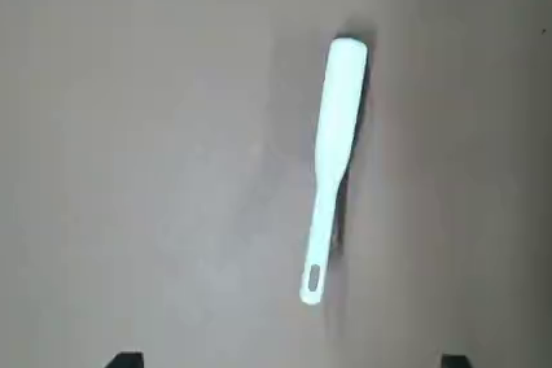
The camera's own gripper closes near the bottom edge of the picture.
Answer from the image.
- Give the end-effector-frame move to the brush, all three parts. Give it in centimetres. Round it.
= right by 1, up by 4 and forward by 39
